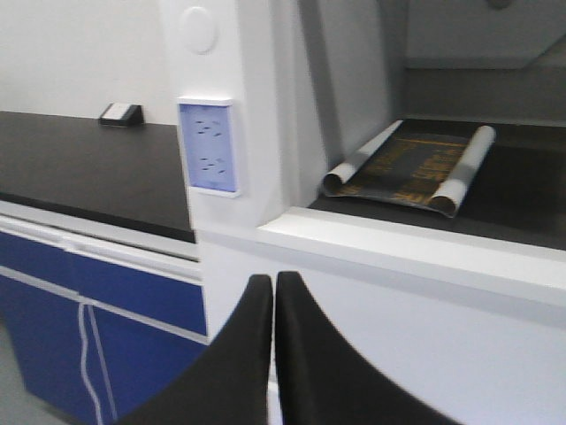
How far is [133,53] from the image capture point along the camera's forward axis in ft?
4.610

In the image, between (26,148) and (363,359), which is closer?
(363,359)

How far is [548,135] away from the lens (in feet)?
3.120

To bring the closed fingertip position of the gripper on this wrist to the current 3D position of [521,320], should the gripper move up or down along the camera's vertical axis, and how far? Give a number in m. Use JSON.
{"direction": "down", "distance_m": 0.093}

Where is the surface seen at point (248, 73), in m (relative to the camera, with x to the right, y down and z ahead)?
(-0.026, -0.129, 0.474)

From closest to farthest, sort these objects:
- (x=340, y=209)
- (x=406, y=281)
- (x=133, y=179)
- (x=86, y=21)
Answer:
(x=406, y=281) → (x=340, y=209) → (x=133, y=179) → (x=86, y=21)

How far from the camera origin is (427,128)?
3.516 feet

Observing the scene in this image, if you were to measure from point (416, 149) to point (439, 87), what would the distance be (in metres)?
0.331

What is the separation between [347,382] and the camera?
2.68 inches

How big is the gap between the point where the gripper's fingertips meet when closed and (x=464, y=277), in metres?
0.366

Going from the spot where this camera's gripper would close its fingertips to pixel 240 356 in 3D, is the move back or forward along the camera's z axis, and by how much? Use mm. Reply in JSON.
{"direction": "back", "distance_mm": 44}

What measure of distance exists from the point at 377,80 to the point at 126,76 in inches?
36.10

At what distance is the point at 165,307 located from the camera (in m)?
0.872

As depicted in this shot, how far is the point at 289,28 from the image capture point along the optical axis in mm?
516

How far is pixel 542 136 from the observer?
94.6 centimetres

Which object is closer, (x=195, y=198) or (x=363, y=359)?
(x=363, y=359)

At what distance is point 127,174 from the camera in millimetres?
1041

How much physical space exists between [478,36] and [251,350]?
1142 mm

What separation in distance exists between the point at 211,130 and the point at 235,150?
3.6cm

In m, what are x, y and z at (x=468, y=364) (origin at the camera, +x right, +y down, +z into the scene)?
(0.210, 0.184, 0.471)

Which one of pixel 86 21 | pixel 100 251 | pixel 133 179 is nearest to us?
pixel 100 251

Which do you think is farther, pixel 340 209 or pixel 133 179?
pixel 133 179

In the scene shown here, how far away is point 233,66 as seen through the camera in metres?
0.473

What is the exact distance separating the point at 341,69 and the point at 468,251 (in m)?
0.364

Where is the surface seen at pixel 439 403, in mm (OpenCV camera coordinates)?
(193, 244, 509)

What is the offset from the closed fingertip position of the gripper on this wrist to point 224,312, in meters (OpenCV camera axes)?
(-0.071, 0.144, 0.517)

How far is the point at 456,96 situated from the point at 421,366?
81.9cm
